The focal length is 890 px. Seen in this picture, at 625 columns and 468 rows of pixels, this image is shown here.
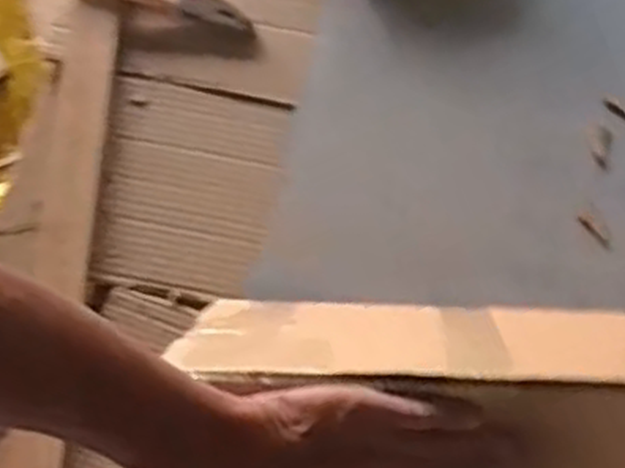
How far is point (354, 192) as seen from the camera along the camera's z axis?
0.795 m

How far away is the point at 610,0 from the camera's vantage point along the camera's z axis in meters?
0.832

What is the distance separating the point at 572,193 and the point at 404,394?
33.3cm

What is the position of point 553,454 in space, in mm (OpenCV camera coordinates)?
(151, 138, 542)

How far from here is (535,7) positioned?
84.4 cm

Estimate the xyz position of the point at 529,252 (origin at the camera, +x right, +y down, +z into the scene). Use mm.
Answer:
(192, 16, 775)

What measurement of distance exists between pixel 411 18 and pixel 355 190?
18.7 centimetres

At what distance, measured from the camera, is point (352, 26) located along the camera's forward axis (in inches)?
33.37

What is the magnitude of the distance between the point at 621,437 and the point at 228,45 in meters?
0.529

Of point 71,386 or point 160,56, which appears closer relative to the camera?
point 71,386

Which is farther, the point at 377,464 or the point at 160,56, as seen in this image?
the point at 160,56

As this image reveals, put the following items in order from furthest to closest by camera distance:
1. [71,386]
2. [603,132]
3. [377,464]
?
[603,132], [377,464], [71,386]

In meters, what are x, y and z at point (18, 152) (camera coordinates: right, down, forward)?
(-0.274, -0.075, 0.877)

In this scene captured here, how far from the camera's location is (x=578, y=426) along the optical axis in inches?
21.07

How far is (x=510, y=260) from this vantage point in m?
0.774

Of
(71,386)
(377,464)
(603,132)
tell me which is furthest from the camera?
(603,132)

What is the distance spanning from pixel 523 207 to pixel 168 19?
1.253 ft

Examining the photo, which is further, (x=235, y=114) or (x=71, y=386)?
(x=235, y=114)

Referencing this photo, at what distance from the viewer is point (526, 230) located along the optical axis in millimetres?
781

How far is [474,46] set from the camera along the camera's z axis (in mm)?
846

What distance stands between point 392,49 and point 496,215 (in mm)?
189

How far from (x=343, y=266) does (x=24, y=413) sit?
38.5cm

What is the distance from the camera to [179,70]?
86.7cm
